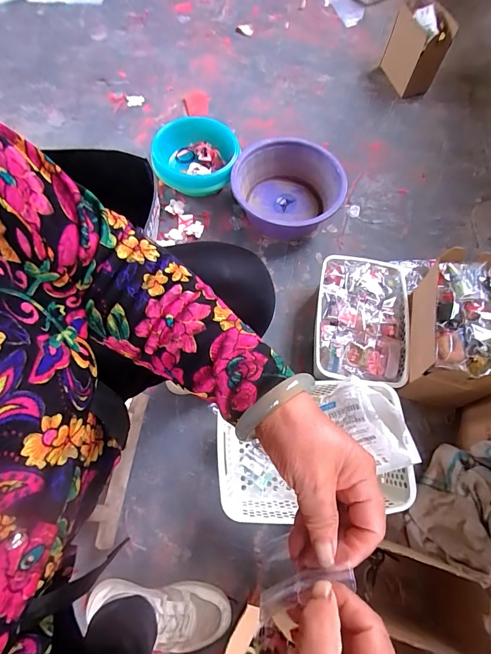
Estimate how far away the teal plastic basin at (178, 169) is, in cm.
97.1
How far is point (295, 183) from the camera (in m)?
0.87
